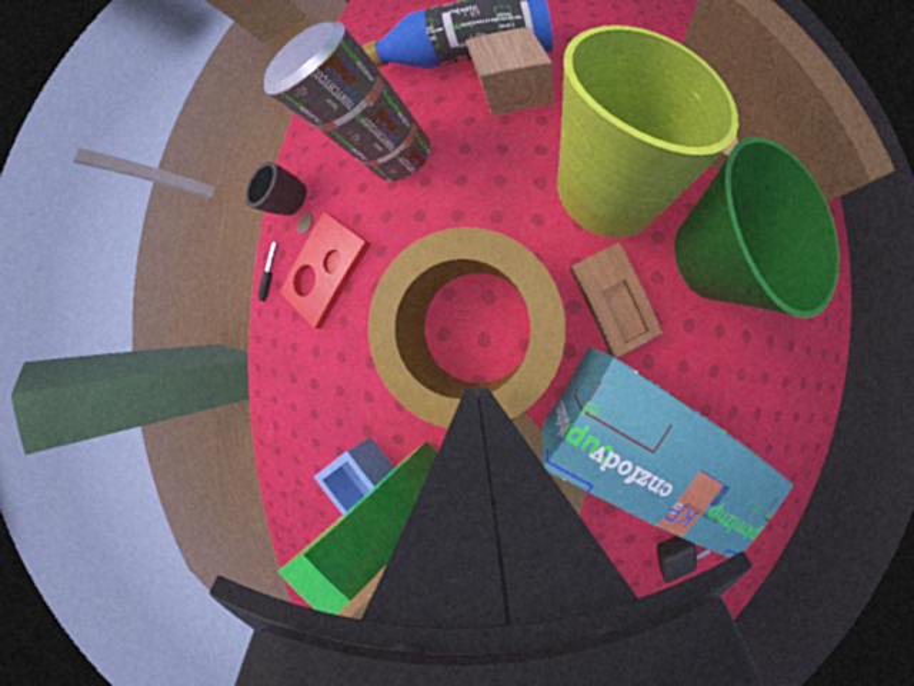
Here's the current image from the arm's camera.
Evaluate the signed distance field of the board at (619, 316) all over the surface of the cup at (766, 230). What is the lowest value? 3.6 cm
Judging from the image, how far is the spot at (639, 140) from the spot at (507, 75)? 13.5 cm
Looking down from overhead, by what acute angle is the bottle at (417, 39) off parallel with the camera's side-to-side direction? 1°
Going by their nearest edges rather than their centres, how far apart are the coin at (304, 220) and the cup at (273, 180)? 0.9 cm
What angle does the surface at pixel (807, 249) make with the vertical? 9°
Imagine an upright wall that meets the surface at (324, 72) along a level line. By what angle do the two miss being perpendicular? 89°
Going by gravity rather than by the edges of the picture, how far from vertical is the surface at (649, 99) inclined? 0°
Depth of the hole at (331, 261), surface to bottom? 0.6 cm
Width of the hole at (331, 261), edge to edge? 2.0 cm
